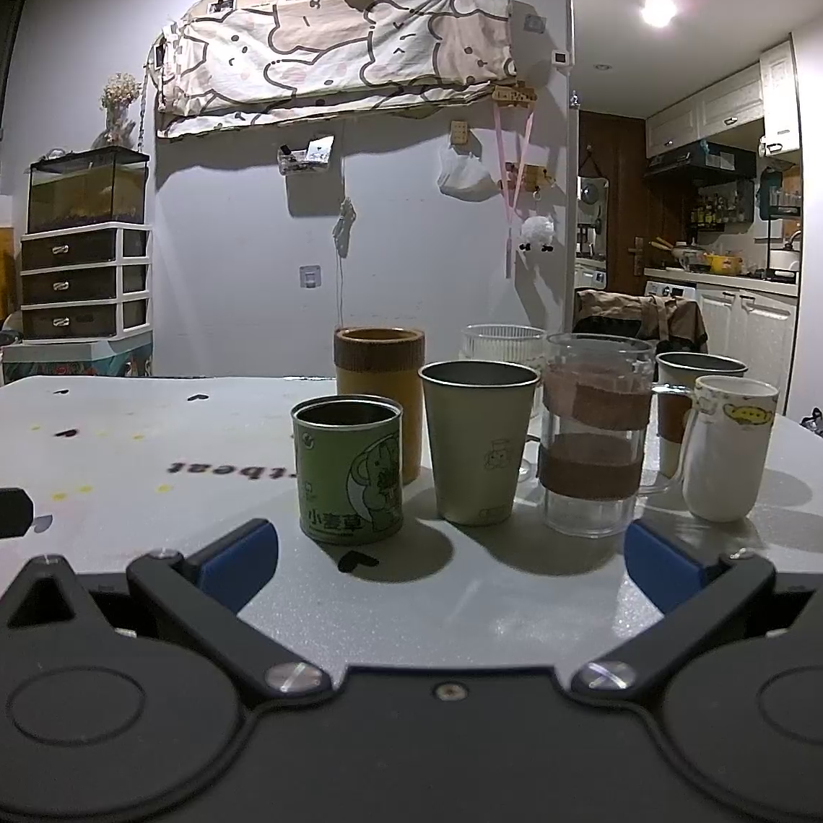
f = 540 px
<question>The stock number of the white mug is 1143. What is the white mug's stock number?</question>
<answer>The white mug's stock number is 1143.</answer>
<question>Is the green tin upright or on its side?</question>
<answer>The green tin is standing upright.</answer>
<question>gripper aperture needed for the green tin at (348, 470)?</question>
<answer>Looks like 6.7 centimetres.</answer>
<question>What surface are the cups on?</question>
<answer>A white table</answer>
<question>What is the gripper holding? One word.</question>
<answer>Nothing</answer>
<question>what is distance of the white table at (154, 423) to the camera</question>
<answer>The depth is 53.8 centimetres.</answer>
<question>How long is the green tin at (348, 470) in actual size?</question>
<answer>around 10.2 centimetres</answer>
